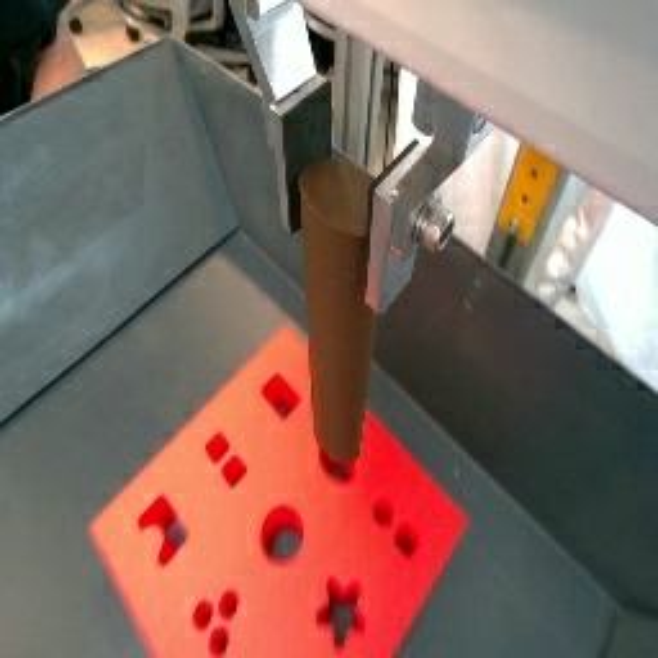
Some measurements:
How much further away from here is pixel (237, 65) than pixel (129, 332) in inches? 58.8 inches
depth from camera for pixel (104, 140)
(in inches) 19.4 inches
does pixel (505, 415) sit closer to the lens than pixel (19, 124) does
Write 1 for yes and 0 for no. 1
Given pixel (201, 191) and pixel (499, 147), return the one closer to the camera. pixel (499, 147)
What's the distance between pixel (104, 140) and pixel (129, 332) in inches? 7.2 inches
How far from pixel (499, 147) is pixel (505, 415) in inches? 8.7 inches
